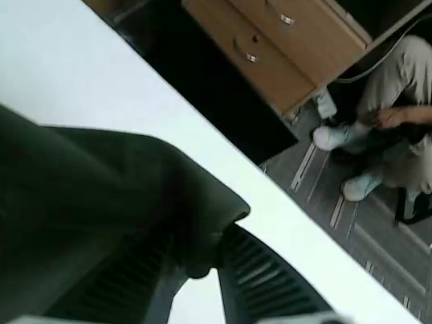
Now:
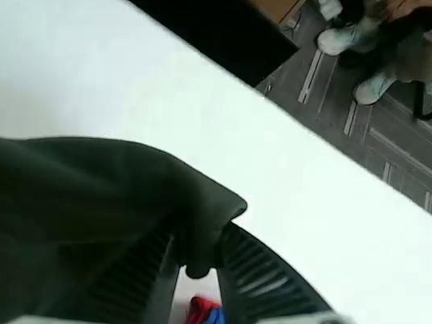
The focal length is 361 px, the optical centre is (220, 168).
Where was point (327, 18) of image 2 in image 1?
[323, 117]
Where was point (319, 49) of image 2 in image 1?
[313, 143]
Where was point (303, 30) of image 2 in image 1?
[300, 124]
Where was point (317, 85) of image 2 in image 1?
[309, 176]
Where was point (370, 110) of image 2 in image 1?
[356, 207]
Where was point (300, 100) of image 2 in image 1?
[292, 187]
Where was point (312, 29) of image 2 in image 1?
[309, 124]
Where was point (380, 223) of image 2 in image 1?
[370, 320]
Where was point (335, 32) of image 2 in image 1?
[329, 130]
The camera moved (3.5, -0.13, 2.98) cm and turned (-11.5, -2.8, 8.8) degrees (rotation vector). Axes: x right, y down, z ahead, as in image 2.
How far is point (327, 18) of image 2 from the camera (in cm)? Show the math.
Match in image 1: (323, 117)
Lens distortion: small
Corrected for the turn = (323, 117) rotated by (11.5, 2.8, -8.8) degrees = (333, 21)
Parallax in x = 333 - 327 = 6 px, too small to triangulate
Depth: about 149.8 cm
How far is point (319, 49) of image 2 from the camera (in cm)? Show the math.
Match in image 1: (313, 143)
Lens distortion: small
Corrected for the turn = (313, 143) rotated by (11.5, 2.8, -8.8) degrees = (325, 51)
Parallax in x = 325 - 319 = 6 px, too small to triangulate
Depth: about 148.1 cm
